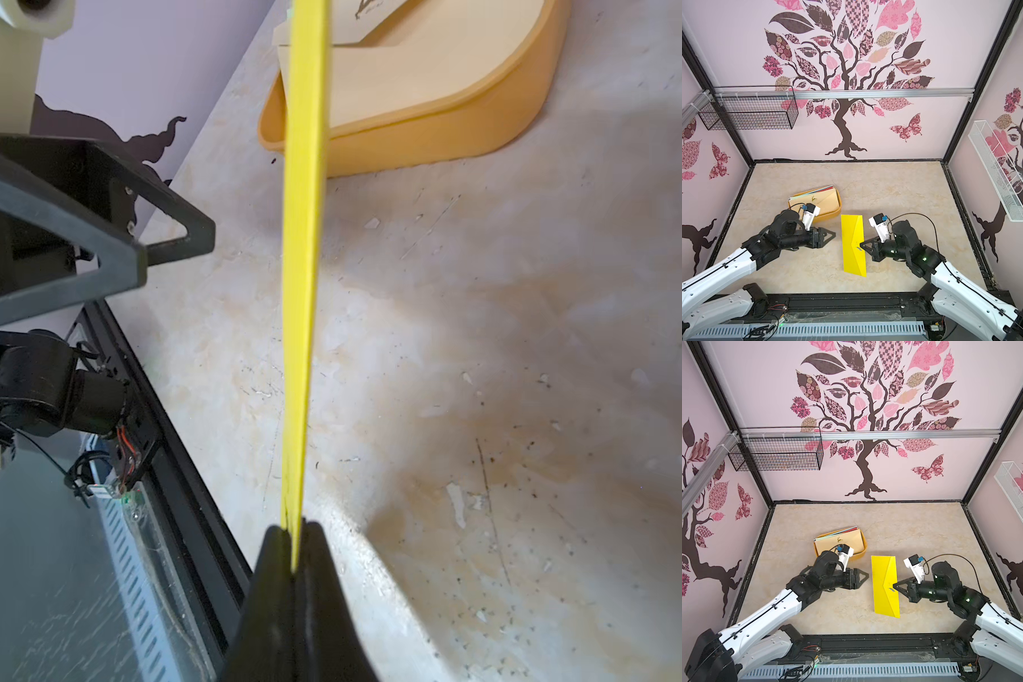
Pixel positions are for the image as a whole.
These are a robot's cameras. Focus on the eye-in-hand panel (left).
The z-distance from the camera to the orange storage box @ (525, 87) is 0.242 m.
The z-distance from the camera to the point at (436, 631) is 0.212 m.
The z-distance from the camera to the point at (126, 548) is 0.359 m.
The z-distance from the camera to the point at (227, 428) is 0.343 m.
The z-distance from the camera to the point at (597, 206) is 0.239 m.
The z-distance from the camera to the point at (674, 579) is 0.178 m.
